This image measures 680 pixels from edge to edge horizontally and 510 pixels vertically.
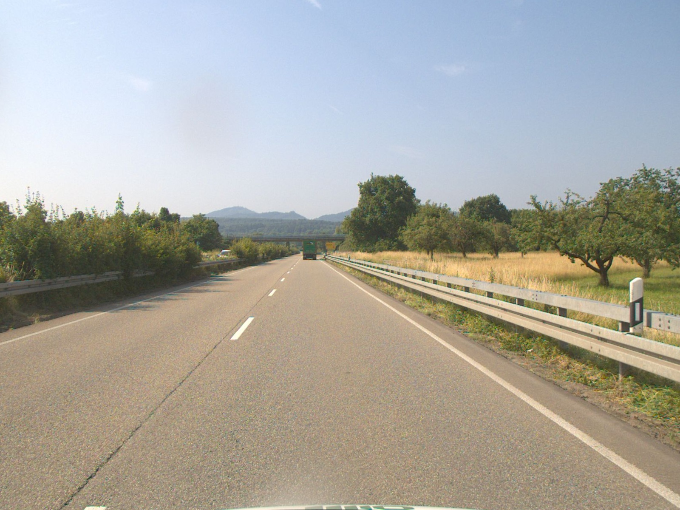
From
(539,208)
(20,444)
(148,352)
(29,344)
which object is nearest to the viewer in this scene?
(20,444)

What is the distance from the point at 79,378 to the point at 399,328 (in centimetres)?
727

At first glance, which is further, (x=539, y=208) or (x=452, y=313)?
(x=539, y=208)

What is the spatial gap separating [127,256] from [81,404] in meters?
19.0

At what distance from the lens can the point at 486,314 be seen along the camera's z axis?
14489mm

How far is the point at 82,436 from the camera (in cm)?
563

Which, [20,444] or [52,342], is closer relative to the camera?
[20,444]

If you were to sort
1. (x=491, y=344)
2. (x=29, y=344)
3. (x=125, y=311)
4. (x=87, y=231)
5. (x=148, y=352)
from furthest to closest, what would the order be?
1. (x=87, y=231)
2. (x=125, y=311)
3. (x=491, y=344)
4. (x=29, y=344)
5. (x=148, y=352)

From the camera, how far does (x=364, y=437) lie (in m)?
5.80

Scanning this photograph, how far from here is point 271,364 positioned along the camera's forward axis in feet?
30.5

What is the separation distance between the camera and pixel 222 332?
502 inches

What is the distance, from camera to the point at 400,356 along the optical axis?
33.3 ft

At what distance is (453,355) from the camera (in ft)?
34.3

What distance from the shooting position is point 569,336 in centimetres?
894

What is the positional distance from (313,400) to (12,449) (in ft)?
9.61

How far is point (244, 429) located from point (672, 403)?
164 inches

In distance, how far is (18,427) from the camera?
5861 mm

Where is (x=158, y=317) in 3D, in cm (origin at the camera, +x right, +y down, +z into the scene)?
(-412, 135, 1545)

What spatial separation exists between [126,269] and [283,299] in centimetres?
694

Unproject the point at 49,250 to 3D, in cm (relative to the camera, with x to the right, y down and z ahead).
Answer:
(-762, -11, 1783)

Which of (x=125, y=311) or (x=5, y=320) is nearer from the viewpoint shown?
(x=5, y=320)

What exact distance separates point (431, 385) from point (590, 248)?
3104 centimetres

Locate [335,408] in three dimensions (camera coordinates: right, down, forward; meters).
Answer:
(-0.05, 1.44, 6.79)
